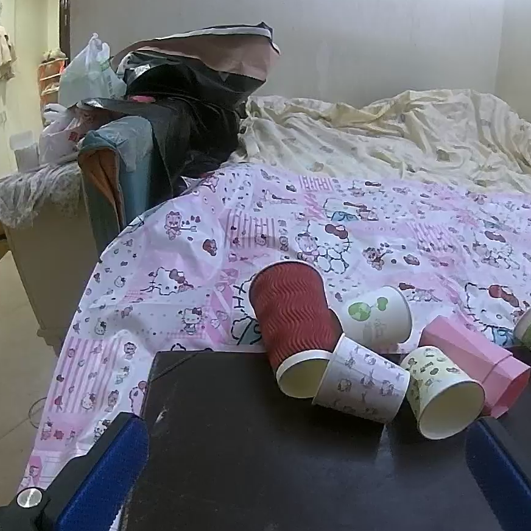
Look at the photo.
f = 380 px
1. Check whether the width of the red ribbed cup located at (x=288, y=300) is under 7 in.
Yes.
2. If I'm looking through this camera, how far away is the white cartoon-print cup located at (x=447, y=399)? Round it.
12 in.
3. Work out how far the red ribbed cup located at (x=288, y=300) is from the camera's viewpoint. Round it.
14 in.
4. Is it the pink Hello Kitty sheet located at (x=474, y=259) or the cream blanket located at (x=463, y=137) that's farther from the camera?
The cream blanket.
